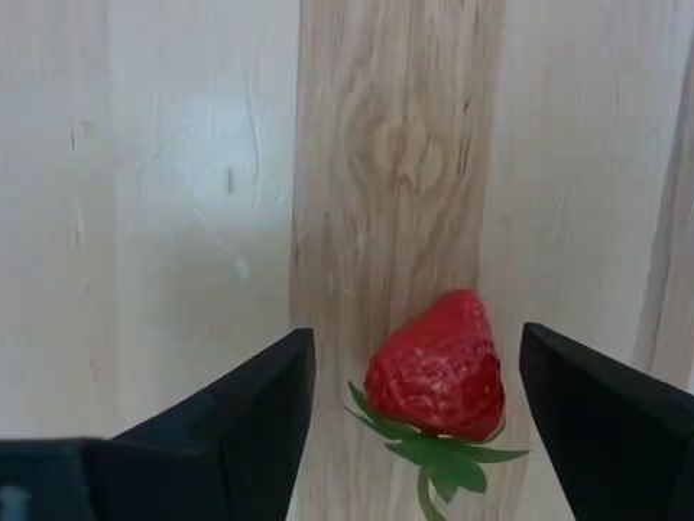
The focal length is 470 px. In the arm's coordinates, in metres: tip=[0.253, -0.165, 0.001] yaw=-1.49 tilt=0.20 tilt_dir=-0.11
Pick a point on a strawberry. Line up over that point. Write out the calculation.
Strawberry: at (438, 368)
Where the gripper would land: (415, 347)
Offset right in the image ~ 0.003 m
Offset up in the image ~ 0.002 m
Image right, in the arm's axes = (cos(yaw), sin(yaw)) = (cos(-1.49), sin(-1.49)) = (0.081, -0.997)
Image up, in the arm's axes = (-sin(yaw), cos(yaw)) = (0.997, 0.081)
Move = offset right * image right + offset up * image up = 0.003 * (0.081, -0.997) + 0.002 * (0.997, 0.081) = (0.002, -0.003) m
New position = tip + move = (0.253, -0.165) + (0.002, -0.003) = (0.255, -0.168) m
Length of the move = sqrt(0.002**2 + (-0.003)**2) = 0.004 m
Lined up before the move (within 0.02 m)? 0.004 < 0.02, so yes
